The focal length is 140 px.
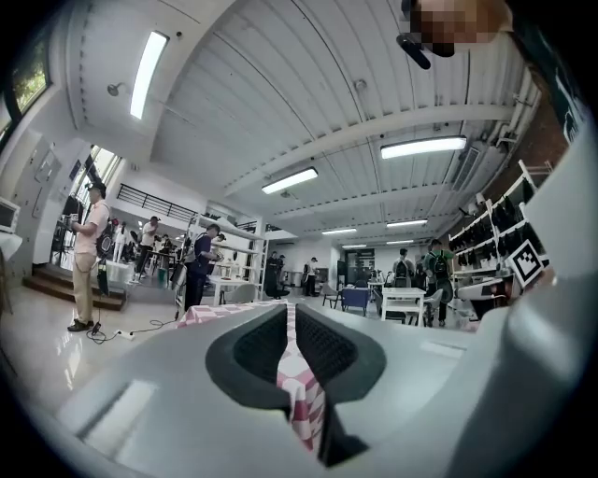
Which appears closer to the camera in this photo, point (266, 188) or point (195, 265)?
point (195, 265)

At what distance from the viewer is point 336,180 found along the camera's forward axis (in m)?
2.79

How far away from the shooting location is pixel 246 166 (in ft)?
8.45

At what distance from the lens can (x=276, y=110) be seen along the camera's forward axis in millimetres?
1456

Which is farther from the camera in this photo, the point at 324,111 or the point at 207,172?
the point at 207,172

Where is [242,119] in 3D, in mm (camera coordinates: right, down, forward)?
(-714, -1622, 1566)

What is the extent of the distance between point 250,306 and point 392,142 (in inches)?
107.04

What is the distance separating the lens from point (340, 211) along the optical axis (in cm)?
413.4

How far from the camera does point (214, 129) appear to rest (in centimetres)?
169.0

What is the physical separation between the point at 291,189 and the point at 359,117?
217.2 centimetres

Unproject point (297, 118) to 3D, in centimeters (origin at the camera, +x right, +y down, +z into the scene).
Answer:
(4.9, -155.6, 154.9)

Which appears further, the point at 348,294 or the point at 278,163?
the point at 348,294

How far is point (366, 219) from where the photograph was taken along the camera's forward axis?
4.53m

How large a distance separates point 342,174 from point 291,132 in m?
1.30

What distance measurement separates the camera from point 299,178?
7.489 feet

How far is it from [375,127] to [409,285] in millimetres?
3753

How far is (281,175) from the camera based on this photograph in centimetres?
280.9
